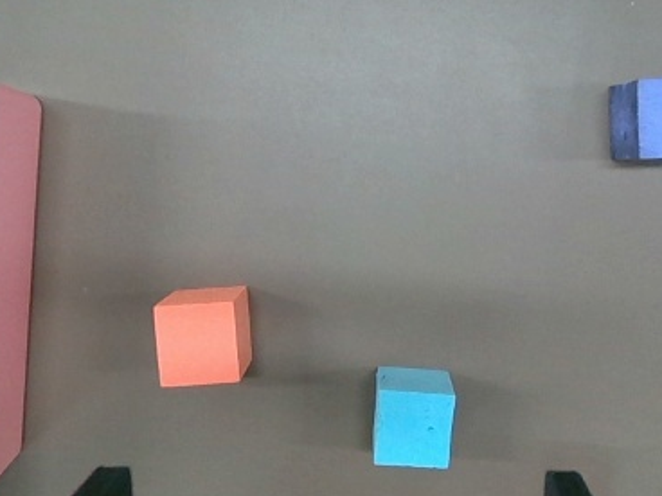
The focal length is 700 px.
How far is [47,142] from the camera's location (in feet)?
1.884

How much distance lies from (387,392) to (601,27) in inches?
13.22

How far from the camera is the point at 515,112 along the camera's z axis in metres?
0.552

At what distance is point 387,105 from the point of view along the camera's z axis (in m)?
0.557

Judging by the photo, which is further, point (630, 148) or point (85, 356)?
point (85, 356)

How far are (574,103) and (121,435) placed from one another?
46.7 centimetres

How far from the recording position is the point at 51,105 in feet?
1.869

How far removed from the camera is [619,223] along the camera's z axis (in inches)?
22.04

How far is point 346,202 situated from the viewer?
0.569 m

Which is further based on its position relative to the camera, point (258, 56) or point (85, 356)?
point (85, 356)

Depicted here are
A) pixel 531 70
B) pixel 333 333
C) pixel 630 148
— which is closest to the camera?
pixel 630 148

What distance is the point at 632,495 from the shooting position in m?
0.591

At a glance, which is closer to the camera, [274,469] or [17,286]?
[17,286]

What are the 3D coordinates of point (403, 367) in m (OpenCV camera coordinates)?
(0.062, 0.100, 0.586)

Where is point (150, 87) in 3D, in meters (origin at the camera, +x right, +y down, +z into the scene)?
(-0.144, -0.129, 0.564)

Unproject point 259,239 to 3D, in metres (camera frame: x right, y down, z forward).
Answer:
(-0.057, -0.007, 0.577)

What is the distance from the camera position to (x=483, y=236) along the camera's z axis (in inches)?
22.33

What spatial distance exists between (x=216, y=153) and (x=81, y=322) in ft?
0.590

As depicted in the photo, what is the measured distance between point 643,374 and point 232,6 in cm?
45.6

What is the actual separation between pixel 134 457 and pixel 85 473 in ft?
0.144

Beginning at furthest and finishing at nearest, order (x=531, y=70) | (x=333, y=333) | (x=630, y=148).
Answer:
1. (x=333, y=333)
2. (x=531, y=70)
3. (x=630, y=148)

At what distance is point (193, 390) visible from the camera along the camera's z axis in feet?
1.958

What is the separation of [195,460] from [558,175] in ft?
1.270
